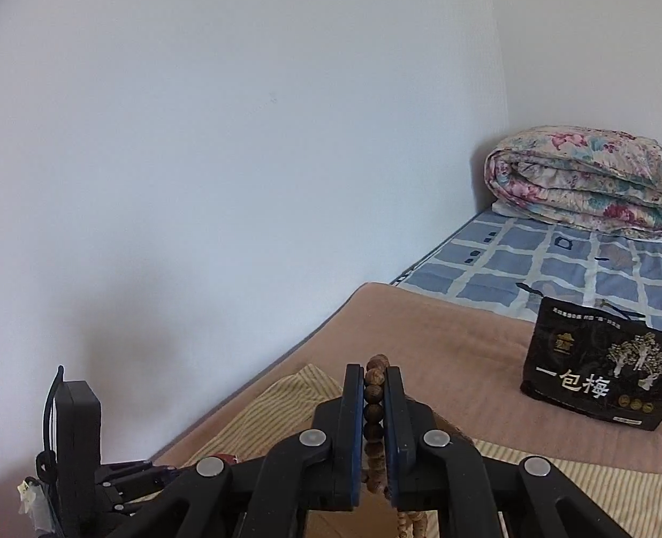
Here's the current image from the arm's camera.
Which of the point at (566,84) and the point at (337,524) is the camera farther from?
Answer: the point at (566,84)
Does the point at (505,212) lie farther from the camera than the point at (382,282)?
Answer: yep
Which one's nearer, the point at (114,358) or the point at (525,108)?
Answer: the point at (114,358)
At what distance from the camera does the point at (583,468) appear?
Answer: roughly 9.8 inches
